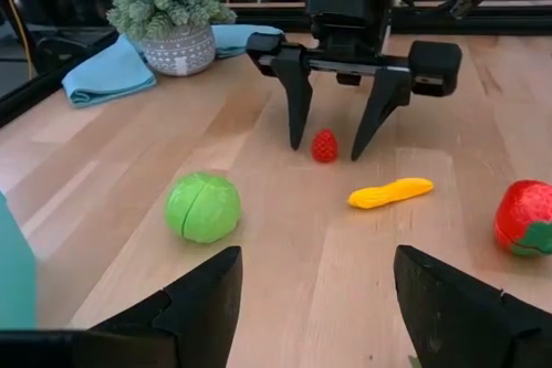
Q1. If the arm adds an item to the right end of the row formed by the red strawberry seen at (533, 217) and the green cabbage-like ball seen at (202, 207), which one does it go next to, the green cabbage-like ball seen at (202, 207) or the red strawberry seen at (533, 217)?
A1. the red strawberry

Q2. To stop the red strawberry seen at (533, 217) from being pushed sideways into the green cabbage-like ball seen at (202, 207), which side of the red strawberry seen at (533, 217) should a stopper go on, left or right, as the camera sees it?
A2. left

